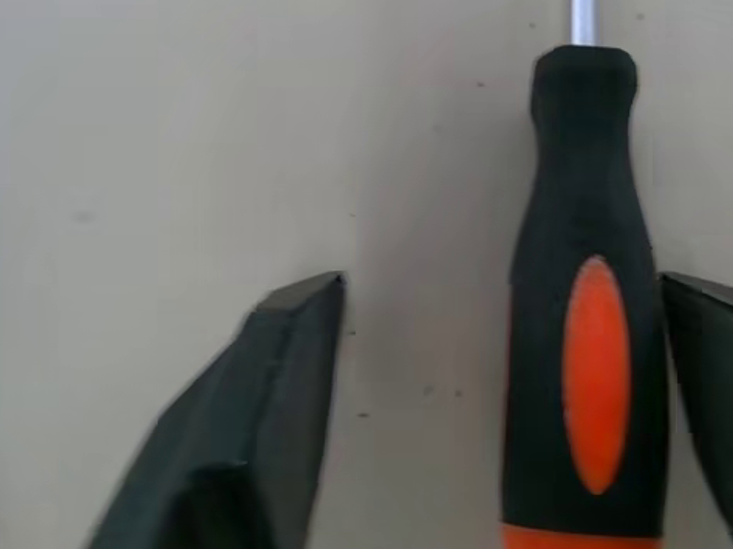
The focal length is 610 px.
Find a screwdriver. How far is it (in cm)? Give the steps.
Pixel: (586, 354)
Endpoints: (516, 245), (651, 251)
Apparent span = √((651 - 516)² + (251 - 245)²) = 135 px
Real span ≈ 2.0 cm
Depth = focal length · real span / apparent span = 610 · 2.0 / 135 = 9.0 cm
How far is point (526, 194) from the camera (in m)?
0.112
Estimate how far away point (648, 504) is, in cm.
8.3
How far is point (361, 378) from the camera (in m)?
0.103
